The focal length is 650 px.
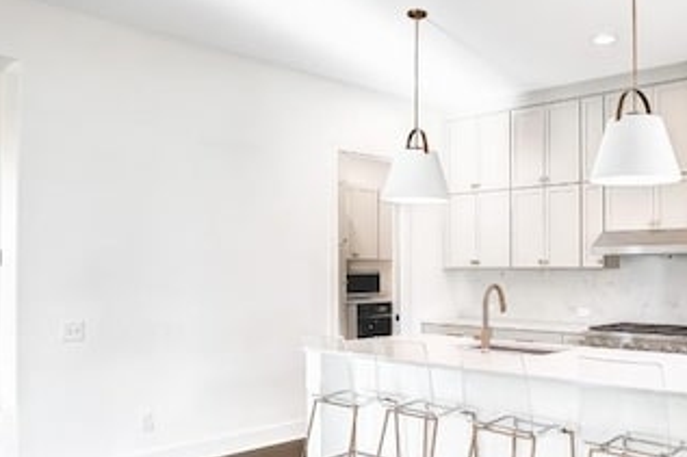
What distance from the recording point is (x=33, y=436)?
4.22 m

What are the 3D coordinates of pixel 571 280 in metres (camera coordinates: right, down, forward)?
(2.08, 0.47, 5.66)

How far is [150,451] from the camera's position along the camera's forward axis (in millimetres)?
4607

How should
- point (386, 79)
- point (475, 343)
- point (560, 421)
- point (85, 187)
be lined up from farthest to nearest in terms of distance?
point (386, 79), point (85, 187), point (475, 343), point (560, 421)

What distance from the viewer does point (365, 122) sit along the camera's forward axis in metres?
5.92

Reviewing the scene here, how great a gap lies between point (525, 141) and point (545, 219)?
75cm

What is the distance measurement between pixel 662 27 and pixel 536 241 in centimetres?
220

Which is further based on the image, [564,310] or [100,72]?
[564,310]

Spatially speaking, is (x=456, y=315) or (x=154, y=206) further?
(x=456, y=315)

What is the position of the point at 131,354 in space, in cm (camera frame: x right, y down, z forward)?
(-133, 83, 461)

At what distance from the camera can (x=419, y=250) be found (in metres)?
6.27

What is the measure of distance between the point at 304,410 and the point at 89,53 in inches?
117

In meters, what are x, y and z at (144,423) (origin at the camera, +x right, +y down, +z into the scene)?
(-1.26, 1.30, 4.62)

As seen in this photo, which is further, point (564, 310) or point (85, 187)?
point (564, 310)

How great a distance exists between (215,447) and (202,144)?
2166 millimetres

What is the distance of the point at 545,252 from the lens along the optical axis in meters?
5.53

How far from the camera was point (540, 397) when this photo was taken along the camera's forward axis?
305cm

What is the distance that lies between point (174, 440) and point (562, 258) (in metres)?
3.30

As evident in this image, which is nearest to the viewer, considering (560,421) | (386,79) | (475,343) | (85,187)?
(560,421)

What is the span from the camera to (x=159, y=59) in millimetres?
4832

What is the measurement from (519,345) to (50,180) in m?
2.96

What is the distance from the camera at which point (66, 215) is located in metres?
4.41

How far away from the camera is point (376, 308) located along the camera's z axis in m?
6.41
